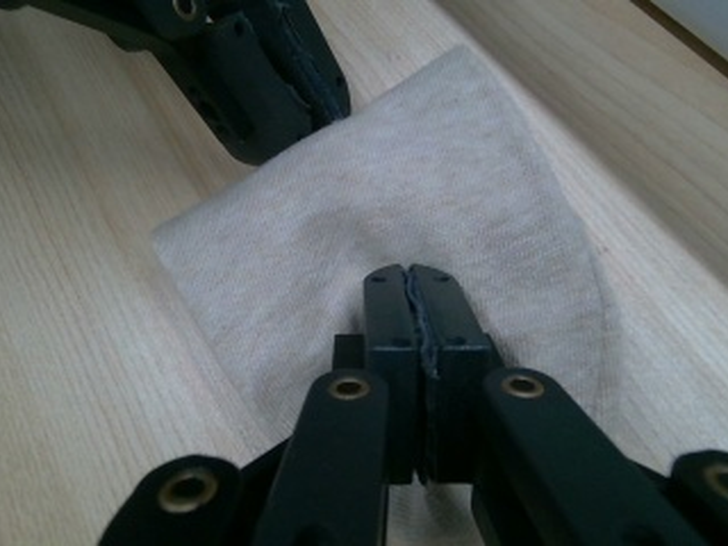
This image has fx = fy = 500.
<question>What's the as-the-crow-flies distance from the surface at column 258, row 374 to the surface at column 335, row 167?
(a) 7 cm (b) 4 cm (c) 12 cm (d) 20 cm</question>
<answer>(b) 4 cm</answer>
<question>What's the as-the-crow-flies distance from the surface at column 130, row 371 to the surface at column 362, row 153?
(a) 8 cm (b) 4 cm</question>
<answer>(a) 8 cm</answer>
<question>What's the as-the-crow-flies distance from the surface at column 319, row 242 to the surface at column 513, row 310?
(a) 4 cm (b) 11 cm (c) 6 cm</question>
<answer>(a) 4 cm</answer>
